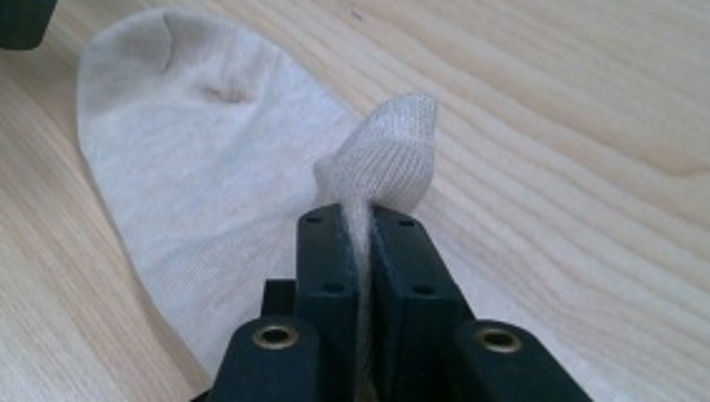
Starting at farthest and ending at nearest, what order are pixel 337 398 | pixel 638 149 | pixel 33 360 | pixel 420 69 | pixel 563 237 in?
1. pixel 420 69
2. pixel 638 149
3. pixel 563 237
4. pixel 33 360
5. pixel 337 398

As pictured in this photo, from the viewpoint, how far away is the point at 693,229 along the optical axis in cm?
16.7

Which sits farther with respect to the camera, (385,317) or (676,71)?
(676,71)

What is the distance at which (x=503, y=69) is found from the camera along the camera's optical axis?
20.9cm

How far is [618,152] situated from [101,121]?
0.569 ft

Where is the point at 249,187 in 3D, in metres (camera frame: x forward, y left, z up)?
(0.167, 0.033, 0.004)

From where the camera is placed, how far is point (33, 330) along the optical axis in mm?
140

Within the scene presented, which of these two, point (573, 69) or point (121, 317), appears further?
point (573, 69)

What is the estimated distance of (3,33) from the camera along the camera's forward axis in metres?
0.155

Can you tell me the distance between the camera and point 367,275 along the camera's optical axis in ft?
0.321

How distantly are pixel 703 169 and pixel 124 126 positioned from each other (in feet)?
0.622

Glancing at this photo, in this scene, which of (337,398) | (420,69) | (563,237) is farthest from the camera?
(420,69)

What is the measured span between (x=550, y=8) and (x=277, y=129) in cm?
12.8

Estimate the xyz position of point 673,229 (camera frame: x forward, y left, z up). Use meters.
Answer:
(0.167, -0.093, -0.009)

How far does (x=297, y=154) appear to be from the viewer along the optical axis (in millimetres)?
173

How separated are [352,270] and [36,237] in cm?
12.1

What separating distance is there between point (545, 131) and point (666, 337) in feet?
0.246

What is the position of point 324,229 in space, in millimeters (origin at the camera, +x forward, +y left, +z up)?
(99, 6, -5)

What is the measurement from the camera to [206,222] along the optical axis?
160 mm

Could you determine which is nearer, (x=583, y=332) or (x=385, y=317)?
(x=385, y=317)

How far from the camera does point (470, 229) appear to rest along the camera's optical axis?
165mm

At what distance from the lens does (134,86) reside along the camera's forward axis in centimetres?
19.2

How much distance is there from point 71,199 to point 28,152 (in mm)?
29
